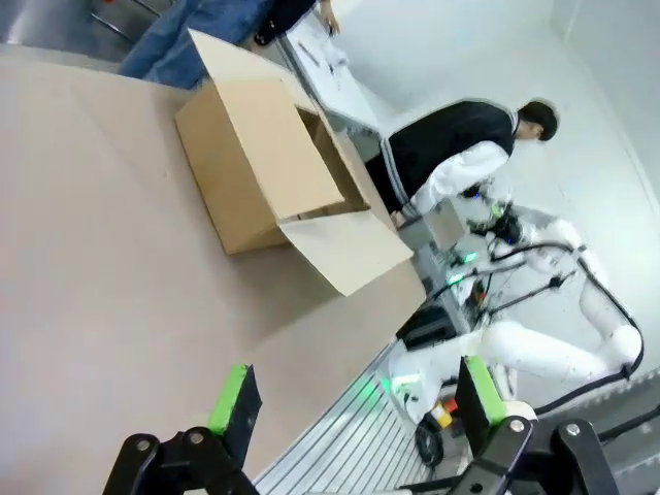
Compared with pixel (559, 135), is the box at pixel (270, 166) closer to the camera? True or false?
True.
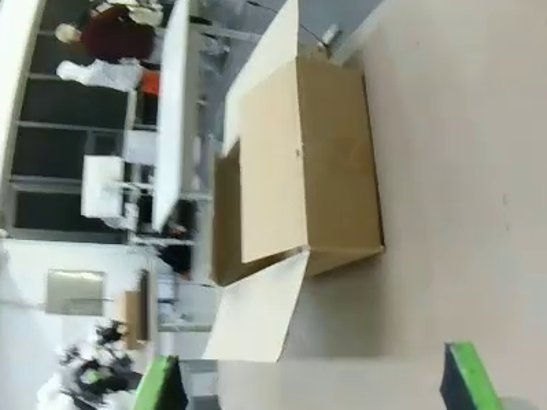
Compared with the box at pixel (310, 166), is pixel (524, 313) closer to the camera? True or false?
True.
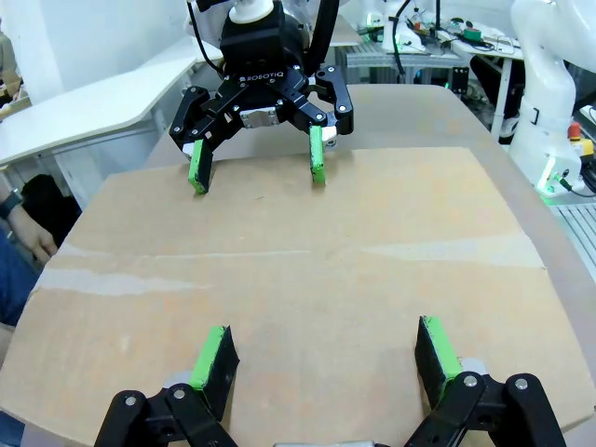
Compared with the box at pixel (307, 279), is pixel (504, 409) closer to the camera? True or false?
True.
